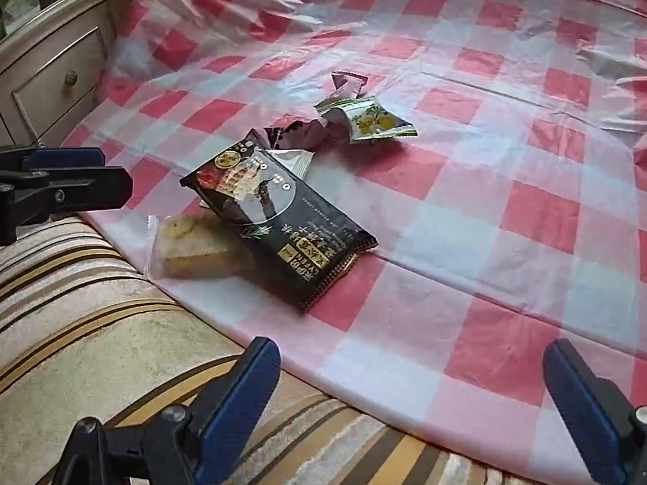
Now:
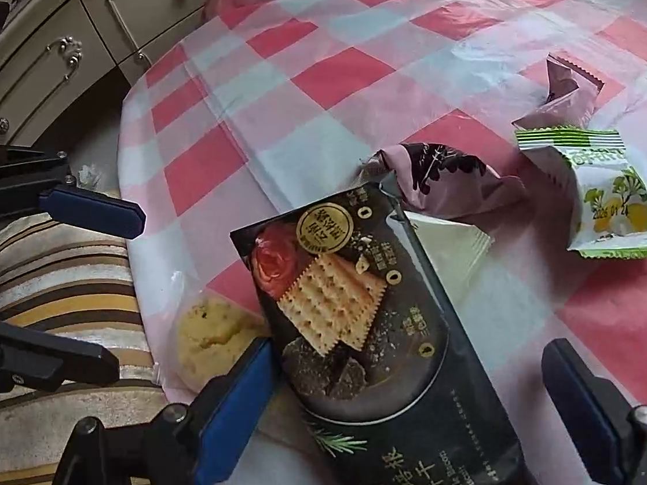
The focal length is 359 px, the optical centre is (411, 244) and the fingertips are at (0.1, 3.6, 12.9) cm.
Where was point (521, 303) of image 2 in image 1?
[335, 176]
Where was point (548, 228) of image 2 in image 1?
[343, 148]
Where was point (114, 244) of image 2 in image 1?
[91, 232]
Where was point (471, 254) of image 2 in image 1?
[304, 160]
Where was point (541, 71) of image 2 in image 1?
[331, 83]
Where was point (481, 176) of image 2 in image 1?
[302, 128]
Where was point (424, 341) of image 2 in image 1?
[284, 183]
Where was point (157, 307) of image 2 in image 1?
[137, 246]
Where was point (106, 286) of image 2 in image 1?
[97, 247]
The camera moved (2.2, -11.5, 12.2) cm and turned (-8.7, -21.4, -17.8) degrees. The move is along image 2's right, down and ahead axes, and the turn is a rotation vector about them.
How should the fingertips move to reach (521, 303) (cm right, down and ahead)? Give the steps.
In image 1: (335, 176)
Lens distortion: small
Corrected for the turn = (335, 176) rotated by (8.7, 21.4, 17.8) degrees = (503, 118)
Disparity in y = 118 - 303 = -185 px
Pixels from centre = 118 - 244 = -126 px
Depth = (focal length * move down - pixels from centre * move ahead) / disparity = (359 * (-11.5) - (-126) * 12.2) / (-185) = (-4128.5 - (-1537.2)) / (-185) = -2591.3 / (-185) = 14.0 cm
Right of the camera ≈ 4.5 cm
Down from the camera ≈ 2.4 cm
Offset = (right, down, depth) - fingertips = (4.5, 2.4, 14.0) - (0.1, 3.6, 12.9) = (4.4, -1.2, 1.1) cm
Would closing now pinch that exact spot? maybe
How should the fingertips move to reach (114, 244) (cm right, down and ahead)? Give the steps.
In image 1: (91, 232)
Lens distortion: too large to triangulate
Depth by eye ≈ 15.8 cm
Right of the camera ≈ -17.6 cm
Down from the camera ≈ 0.0 cm
Offset = (right, down, depth) - fingertips = (-17.6, 0.0, 15.8) - (0.1, 3.6, 12.9) = (-17.7, -3.6, 2.9) cm
Would closing now pinch that exact spot? no
